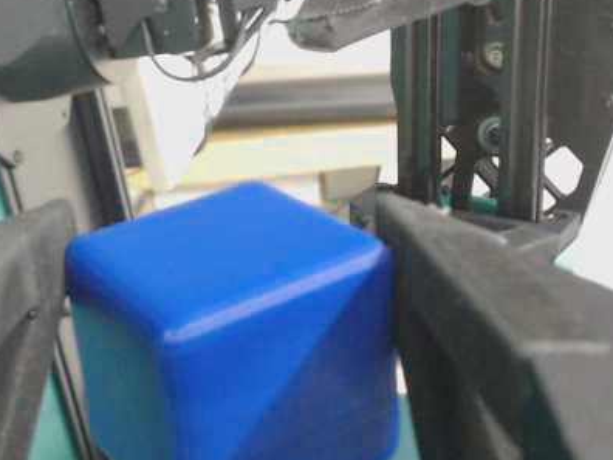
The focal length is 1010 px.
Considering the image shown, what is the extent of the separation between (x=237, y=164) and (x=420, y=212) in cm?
191.8

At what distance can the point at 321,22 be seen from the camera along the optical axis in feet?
0.714

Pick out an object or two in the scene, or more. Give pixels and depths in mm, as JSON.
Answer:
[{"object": "blue block", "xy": [231, 346], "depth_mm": 130}]

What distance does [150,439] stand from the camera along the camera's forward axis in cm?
13.7

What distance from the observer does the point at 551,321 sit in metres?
0.101

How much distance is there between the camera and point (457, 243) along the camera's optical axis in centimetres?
12.8

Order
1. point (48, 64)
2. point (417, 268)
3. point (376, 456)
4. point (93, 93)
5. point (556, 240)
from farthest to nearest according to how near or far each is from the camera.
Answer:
point (93, 93)
point (48, 64)
point (556, 240)
point (376, 456)
point (417, 268)

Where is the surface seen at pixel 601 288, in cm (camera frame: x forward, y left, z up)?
(11.0, -3.1, -0.6)

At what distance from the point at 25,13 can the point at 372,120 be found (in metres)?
1.534

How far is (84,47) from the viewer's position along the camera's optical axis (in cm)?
55.7

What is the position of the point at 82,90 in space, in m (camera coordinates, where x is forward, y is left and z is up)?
(0.594, 0.134, 0.083)

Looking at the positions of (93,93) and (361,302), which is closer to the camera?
(361,302)

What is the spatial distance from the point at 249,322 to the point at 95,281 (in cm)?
2.5

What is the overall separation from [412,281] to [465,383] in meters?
0.014

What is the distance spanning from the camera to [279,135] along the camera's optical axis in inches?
80.59

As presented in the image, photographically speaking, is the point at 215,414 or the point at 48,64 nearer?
the point at 215,414

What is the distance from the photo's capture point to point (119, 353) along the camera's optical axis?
137 mm

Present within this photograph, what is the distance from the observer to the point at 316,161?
2.065 meters
